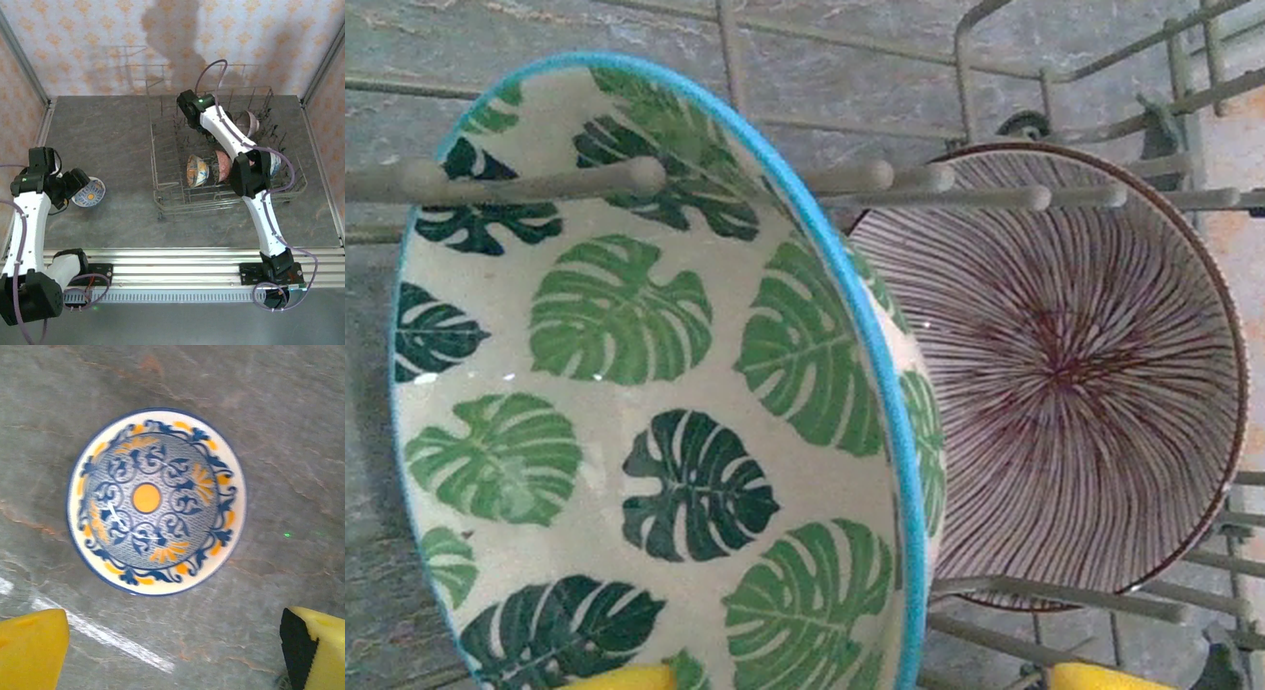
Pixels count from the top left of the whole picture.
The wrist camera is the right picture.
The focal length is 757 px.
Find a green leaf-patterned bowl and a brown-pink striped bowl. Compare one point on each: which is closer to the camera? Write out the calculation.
Green leaf-patterned bowl: pixel (672, 443), depth ≈ 16.2 cm
Brown-pink striped bowl: pixel (1076, 365), depth ≈ 21.3 cm
Compare the depths: 16.2 < 21.3
Closer: green leaf-patterned bowl
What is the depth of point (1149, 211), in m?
0.160
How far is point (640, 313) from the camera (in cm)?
15.3
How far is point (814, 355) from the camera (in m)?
0.139
